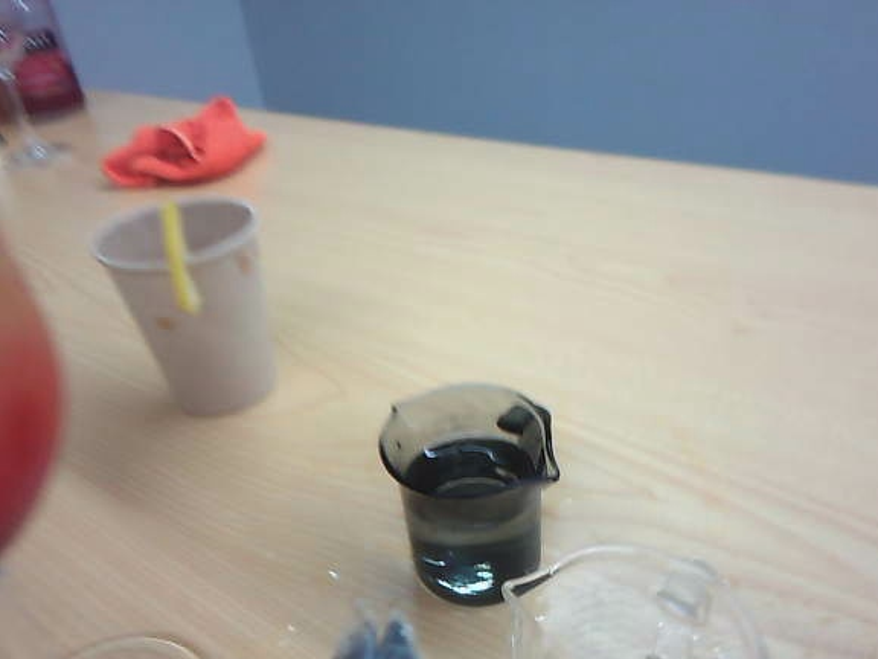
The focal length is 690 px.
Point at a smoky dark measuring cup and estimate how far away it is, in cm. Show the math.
Location: (465, 449)
Edges: (450, 387), (509, 578)
Size in the image = √((509 − 450)² + (578 − 387)²) = 200 px
Real size ≈ 7.2 cm
Distance = focal length × real size ÷ size in the image = 690 × 7.2 ÷ 200 = 24.8 cm
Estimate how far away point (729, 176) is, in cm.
55.5
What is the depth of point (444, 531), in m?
0.234
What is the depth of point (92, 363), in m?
0.409
